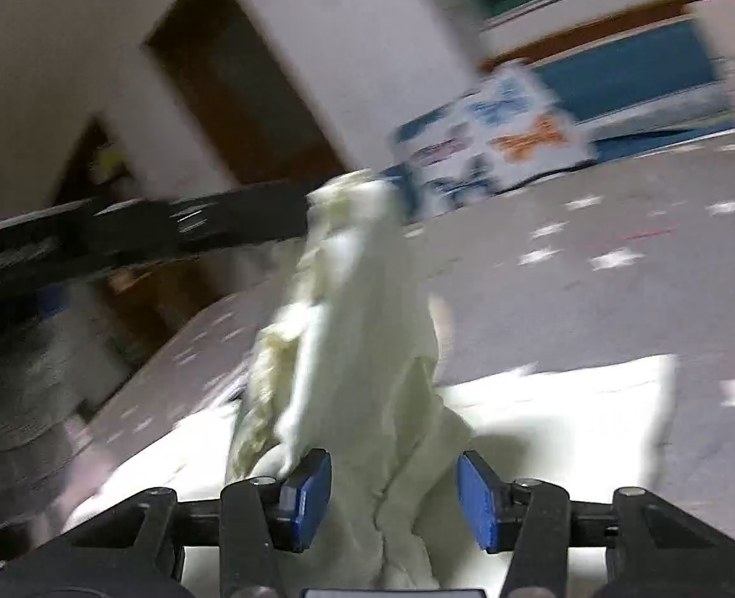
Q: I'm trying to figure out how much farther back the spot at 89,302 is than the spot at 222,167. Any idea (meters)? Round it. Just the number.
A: 1.6
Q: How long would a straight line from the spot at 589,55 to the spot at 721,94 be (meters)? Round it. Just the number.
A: 0.5
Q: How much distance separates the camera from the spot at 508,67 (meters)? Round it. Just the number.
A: 1.5
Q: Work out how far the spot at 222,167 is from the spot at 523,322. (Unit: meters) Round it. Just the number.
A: 2.8
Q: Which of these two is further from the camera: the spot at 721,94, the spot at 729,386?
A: spot at 721,94
